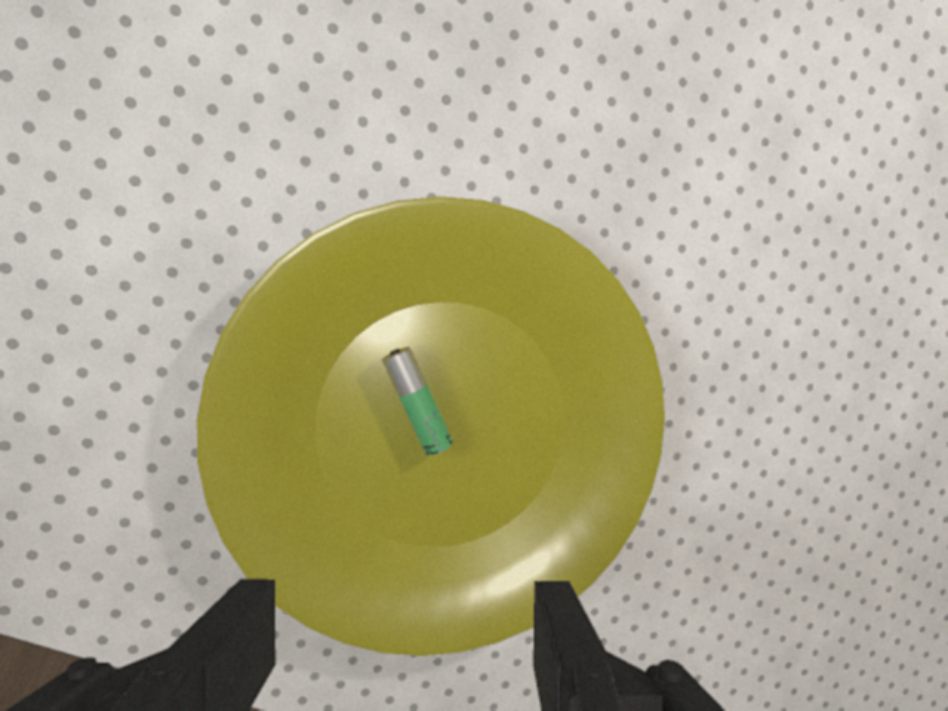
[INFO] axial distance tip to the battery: 10 cm
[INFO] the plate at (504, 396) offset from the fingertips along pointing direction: 12 cm
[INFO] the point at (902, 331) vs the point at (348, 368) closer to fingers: The point at (348, 368)
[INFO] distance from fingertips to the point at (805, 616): 30 cm
